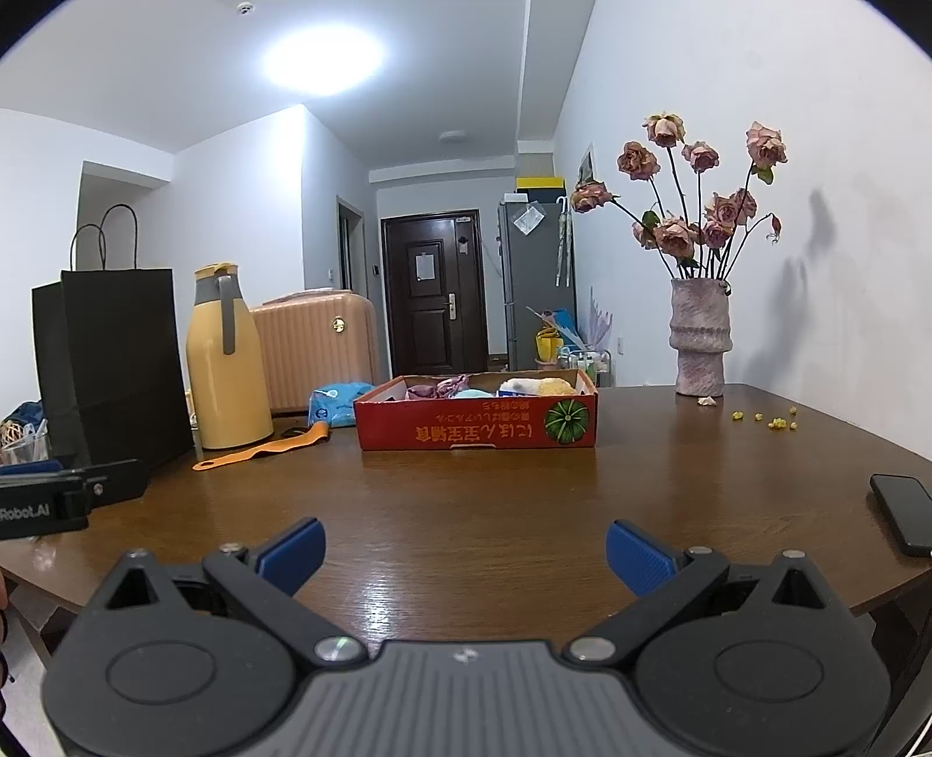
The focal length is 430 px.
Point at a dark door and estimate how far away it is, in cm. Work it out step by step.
Pixel: (433, 292)
Opposite edges: (386, 297), (483, 289)
Size in pixels = sqrt((483 - 386)^2 + (297 - 289)^2) = 97 px
Physical size: about 115.8 cm
Depth = focal length * physical size / size in pixels = 430 * 115.8 / 97 = 513.3 cm
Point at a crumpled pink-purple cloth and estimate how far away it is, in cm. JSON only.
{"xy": [451, 385], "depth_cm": 74.6}
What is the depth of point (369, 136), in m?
3.370
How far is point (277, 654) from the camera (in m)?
0.051
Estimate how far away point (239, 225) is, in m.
2.728
